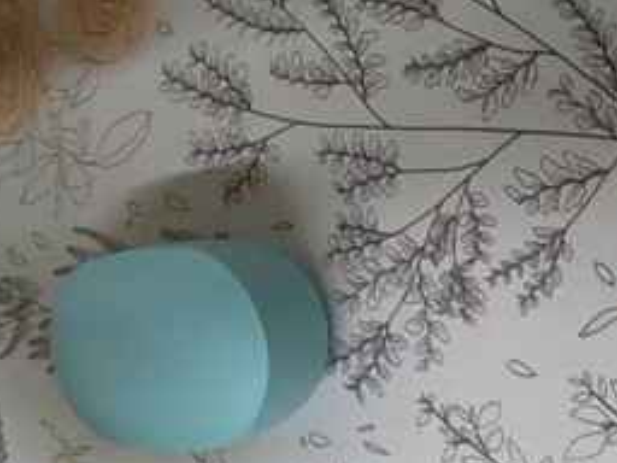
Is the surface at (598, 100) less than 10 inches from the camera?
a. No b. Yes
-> b
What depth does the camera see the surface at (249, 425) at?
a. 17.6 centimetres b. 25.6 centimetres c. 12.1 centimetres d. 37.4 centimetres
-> a
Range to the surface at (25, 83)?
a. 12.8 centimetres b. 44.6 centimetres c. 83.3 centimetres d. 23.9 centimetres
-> d
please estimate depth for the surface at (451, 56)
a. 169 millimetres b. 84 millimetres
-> a
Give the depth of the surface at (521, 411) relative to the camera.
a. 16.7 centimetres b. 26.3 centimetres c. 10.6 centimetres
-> a
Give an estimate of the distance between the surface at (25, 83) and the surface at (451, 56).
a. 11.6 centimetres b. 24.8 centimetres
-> a
